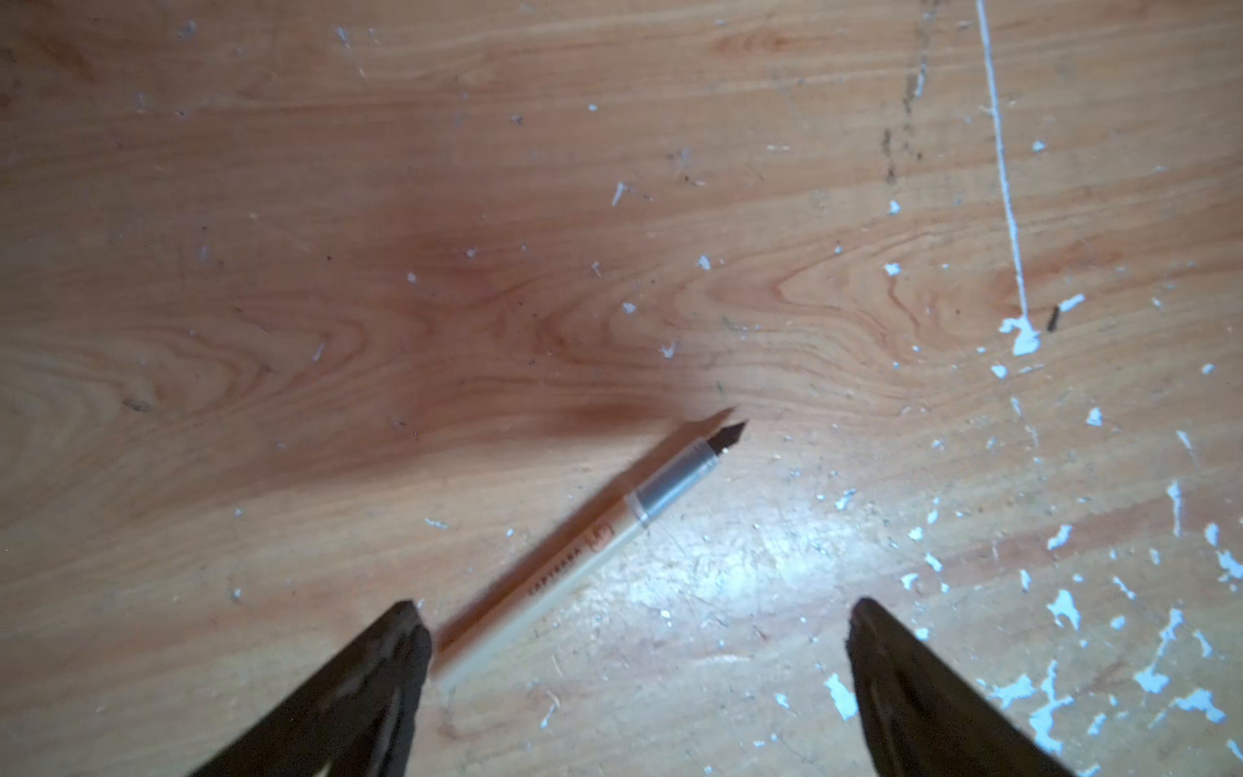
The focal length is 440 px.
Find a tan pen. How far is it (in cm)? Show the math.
Position in the image: (459, 656)
Edge pixels: (432, 679), (744, 423)
Apparent size = √((744 − 432)² + (679 − 423)²) = 404 px
Physical size ≈ 12.5 cm
Distance = focal length × physical size ÷ apparent size = 440 × 12.5 ÷ 404 = 13.6 cm
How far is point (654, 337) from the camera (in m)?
0.136
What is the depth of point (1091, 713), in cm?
18.2
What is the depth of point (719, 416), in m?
0.142
